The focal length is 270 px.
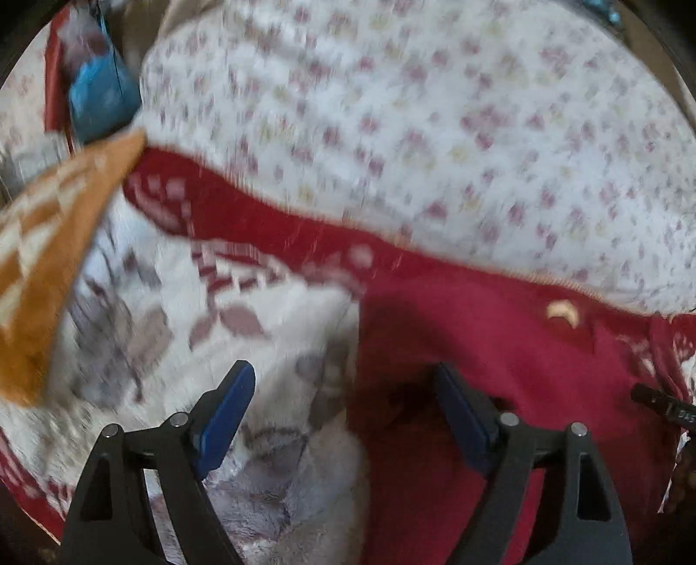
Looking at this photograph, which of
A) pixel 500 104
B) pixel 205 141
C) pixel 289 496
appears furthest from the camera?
pixel 205 141

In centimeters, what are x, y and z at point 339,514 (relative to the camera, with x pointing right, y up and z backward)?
(-0.3, -12.6, -11.2)

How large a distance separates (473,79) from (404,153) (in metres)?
0.16

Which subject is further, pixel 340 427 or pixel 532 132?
pixel 532 132

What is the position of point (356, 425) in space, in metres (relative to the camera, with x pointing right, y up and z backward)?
(0.007, -0.084, -0.153)

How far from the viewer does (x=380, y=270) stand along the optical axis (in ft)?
0.92

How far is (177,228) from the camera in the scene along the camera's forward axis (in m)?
0.26

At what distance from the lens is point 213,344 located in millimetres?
201

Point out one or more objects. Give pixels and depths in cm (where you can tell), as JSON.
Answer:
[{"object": "blanket", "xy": [218, 330], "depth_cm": 21.3}, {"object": "orange patterned cloth", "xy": [48, 244]}]

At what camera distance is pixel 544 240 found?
0.29 meters

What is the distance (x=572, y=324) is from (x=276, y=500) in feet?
1.11

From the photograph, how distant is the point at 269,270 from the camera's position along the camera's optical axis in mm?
274

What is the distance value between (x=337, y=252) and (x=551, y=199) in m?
0.30

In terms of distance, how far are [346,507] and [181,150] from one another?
45.0cm

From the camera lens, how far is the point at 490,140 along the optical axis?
26.8cm

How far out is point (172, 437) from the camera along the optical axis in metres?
0.06

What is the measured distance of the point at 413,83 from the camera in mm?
274

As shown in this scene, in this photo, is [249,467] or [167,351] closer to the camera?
[249,467]
